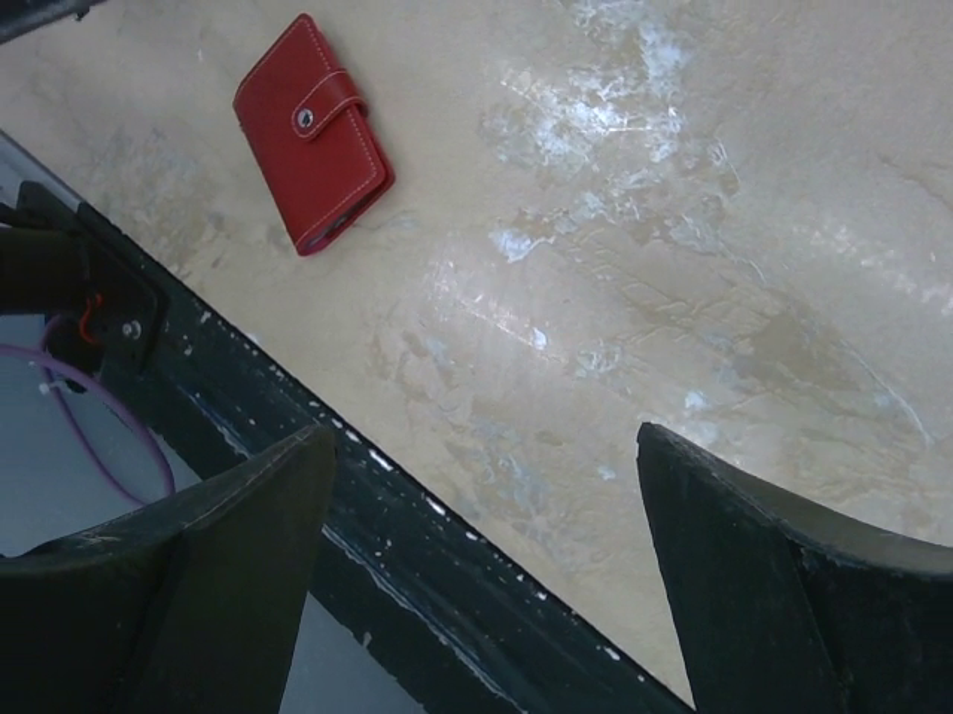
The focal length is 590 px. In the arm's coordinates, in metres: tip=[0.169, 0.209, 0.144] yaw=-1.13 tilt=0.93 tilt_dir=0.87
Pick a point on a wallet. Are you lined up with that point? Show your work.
Wallet: pixel (300, 104)
Going straight down, the gripper lands at: (627, 389)
Error right in the picture ≈ -0.168 m
Error up in the picture ≈ 0.146 m
Picture right, in the arm's axes = (cos(yaw), sin(yaw)) = (cos(-1.13), sin(-1.13)) = (0.427, -0.904)
Picture up, in the arm's axes = (-sin(yaw), cos(yaw)) = (0.904, 0.427)
Move = error right * picture right + error up * picture up = -0.168 * (0.427, -0.904) + 0.146 * (0.904, 0.427) = (0.060, 0.214) m
Goal = tip + move = (0.169, 0.209) + (0.060, 0.214) = (0.229, 0.423) m
Length of the move = sqrt(0.060^2 + 0.214^2) = 0.222 m
Lined up (within 0.02 m)? 0.222 >= 0.02, so no
